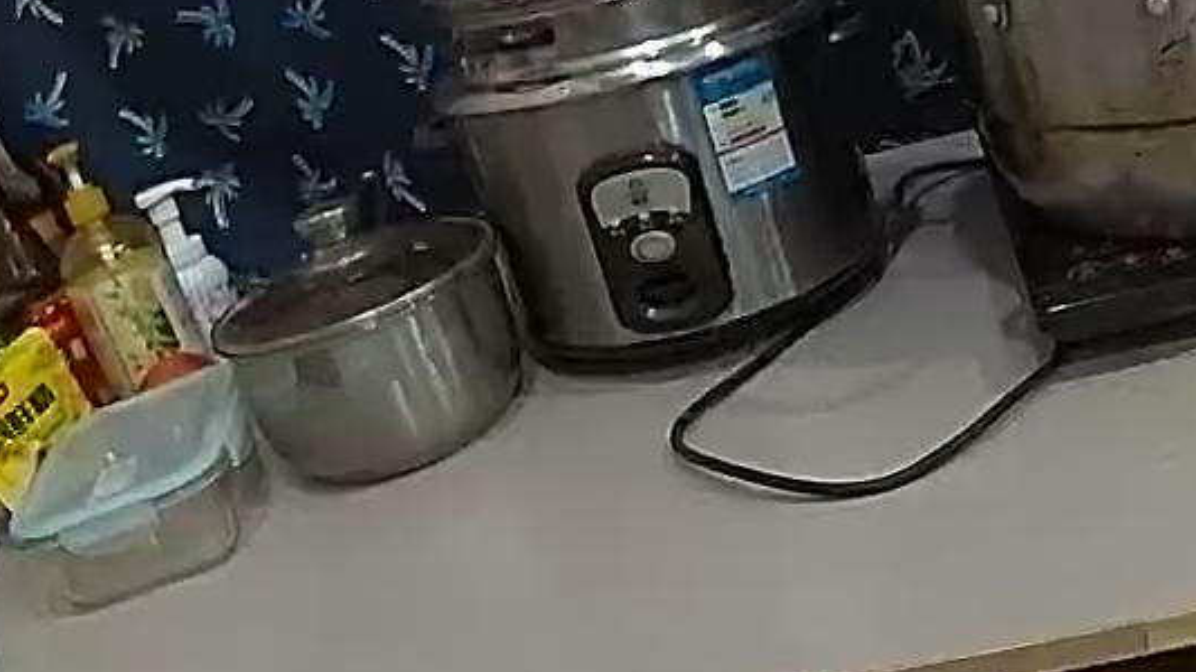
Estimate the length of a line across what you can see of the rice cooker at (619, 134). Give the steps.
Physical size ~ 22.7 cm
Edge pixels: (477, 192), (828, 50)
Apparent size = sqrt((828 - 477)**2 + (192 - 50)**2) = 379 px
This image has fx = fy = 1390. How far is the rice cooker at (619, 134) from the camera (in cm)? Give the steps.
Depth = focal length * physical size / apparent size = 1390 * 22.7 / 379 = 83.3 cm
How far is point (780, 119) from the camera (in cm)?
77.4
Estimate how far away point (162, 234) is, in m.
1.051
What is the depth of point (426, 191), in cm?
115.7
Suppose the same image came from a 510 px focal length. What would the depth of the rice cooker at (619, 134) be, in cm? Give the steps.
Depth = focal length * physical size / apparent size = 510 * 22.7 / 379 = 30.5 cm
